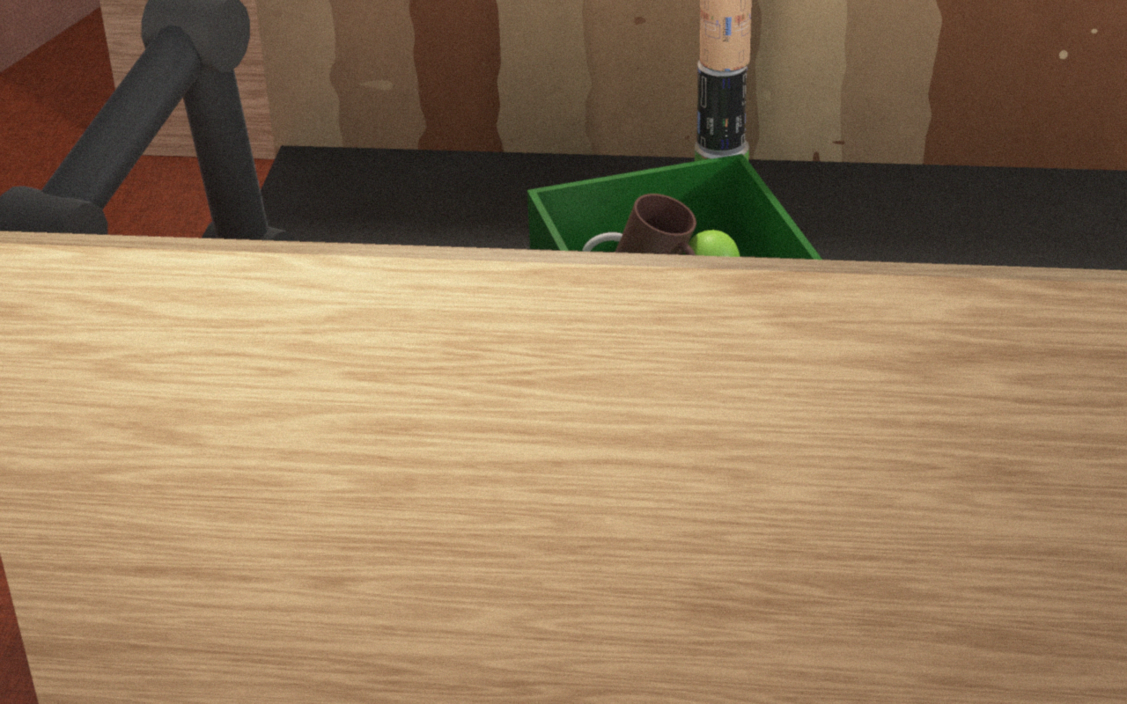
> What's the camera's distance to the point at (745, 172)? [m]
2.6 m.
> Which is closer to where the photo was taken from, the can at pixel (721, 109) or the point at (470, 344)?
The point at (470, 344).
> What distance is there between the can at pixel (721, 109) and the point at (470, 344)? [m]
1.0 m.
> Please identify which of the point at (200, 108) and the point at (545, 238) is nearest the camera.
The point at (200, 108).
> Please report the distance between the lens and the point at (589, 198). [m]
2.6 m.
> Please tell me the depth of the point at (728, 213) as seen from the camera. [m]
2.7 m.
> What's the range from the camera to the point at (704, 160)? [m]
2.6 m.
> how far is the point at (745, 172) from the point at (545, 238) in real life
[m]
0.3 m.
